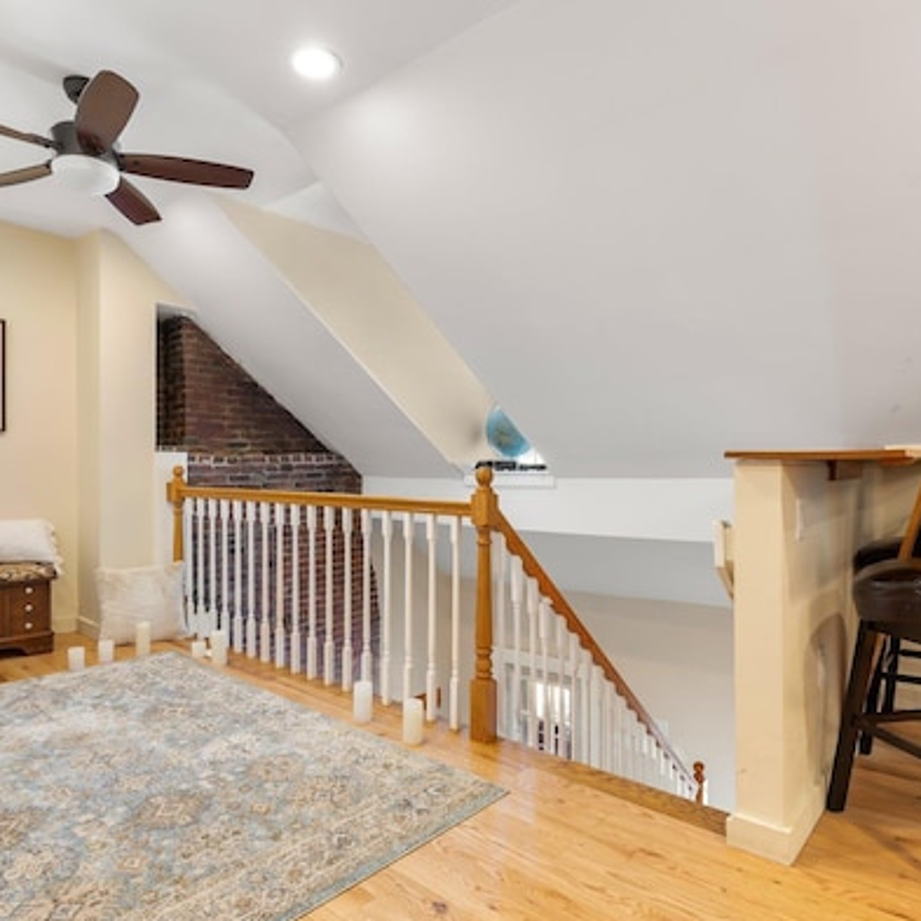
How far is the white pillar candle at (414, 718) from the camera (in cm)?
275.6
